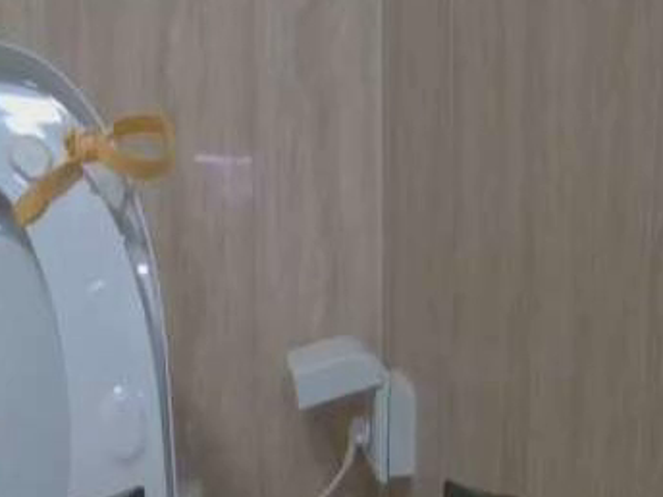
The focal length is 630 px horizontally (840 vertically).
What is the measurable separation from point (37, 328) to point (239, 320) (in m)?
0.340

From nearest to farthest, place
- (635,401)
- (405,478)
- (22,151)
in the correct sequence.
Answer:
(635,401) → (22,151) → (405,478)

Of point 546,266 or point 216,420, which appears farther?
point 216,420

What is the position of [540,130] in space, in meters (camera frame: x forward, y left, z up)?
(0.513, -0.163, 0.069)

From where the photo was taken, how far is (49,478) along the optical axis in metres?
0.557

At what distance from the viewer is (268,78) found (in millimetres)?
886

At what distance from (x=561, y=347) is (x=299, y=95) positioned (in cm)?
51.7

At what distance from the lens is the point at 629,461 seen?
40.2 cm

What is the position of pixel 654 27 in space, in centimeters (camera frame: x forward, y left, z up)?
(39.7, -19.1, 9.8)

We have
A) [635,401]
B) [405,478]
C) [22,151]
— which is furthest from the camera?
[405,478]

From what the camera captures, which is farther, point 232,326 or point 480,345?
point 232,326

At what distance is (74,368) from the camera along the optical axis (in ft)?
1.713

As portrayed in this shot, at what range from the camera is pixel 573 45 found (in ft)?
1.558

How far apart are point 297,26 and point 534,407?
21.53 inches

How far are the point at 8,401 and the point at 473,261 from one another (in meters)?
0.461

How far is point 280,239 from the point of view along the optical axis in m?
0.890

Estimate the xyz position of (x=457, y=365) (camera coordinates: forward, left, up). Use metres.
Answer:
(0.654, -0.129, -0.091)

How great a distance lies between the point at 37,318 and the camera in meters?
0.575

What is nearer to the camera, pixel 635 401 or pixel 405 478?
pixel 635 401

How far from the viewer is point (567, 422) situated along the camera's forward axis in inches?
18.42

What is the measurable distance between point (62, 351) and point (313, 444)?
0.415 metres

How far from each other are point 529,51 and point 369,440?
1.340 ft

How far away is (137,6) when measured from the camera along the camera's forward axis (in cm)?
84.8
